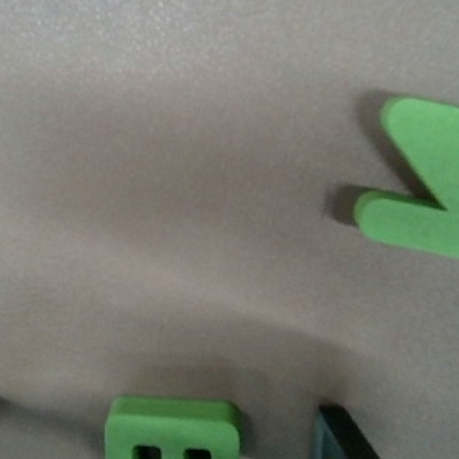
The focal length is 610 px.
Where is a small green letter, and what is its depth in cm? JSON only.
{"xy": [169, 447], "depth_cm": 14.0}
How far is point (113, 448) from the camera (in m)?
0.141
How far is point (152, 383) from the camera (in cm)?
14.4
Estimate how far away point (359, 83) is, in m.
0.125
